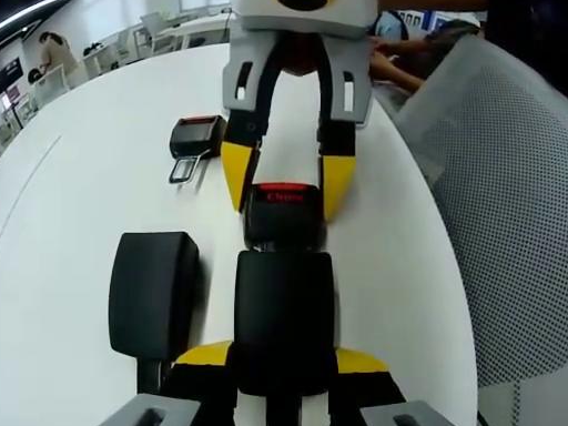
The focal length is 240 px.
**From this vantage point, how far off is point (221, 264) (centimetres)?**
About 15.0 centimetres.

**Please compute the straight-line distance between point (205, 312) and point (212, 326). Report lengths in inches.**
About 0.4 inches.

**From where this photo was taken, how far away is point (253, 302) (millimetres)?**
About 106 millimetres.

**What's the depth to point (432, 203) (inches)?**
About 7.8 inches.

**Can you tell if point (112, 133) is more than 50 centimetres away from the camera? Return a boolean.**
False

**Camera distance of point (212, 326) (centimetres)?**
About 12.5 centimetres.

